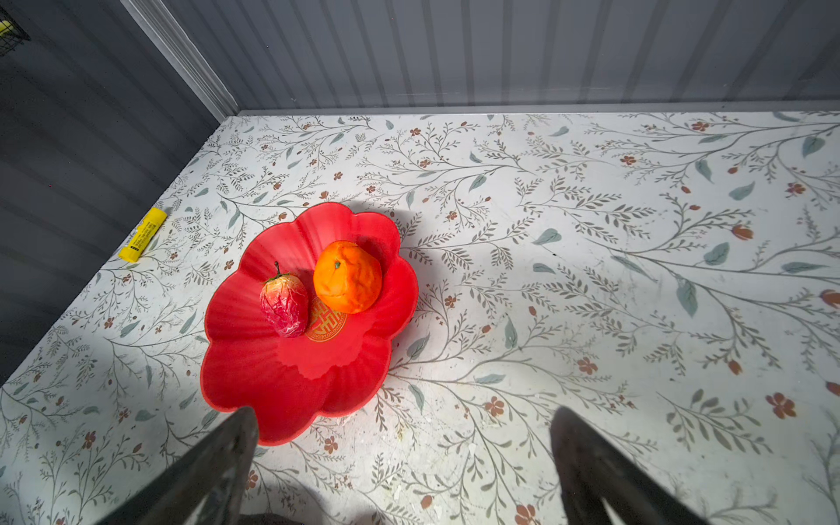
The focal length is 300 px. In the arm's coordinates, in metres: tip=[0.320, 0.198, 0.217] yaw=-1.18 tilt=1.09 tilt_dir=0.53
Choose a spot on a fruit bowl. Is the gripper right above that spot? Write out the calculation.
Fruit bowl: pixel (295, 399)
Where the gripper would land: (461, 455)
Gap right in the picture ≈ -0.162 m
Gap up in the picture ≈ 0.047 m
Picture right, in the arm's axes = (cos(yaw), sin(yaw)) = (cos(-1.18), sin(-1.18)) = (0.381, -0.925)
Picture up, in the arm's axes = (-sin(yaw), cos(yaw)) = (0.925, 0.381)
Move = gap right × picture right + gap up × picture up = -0.162 × (0.381, -0.925) + 0.047 × (0.925, 0.381) = (-0.018, 0.168) m
New position = tip + move = (0.320, 0.198) + (-0.018, 0.168) = (0.302, 0.366) m
Distance to move = √((-0.018)² + 0.168²) = 0.169 m
Lined up (within 0.02 m)? 0.169 ≥ 0.02, so no
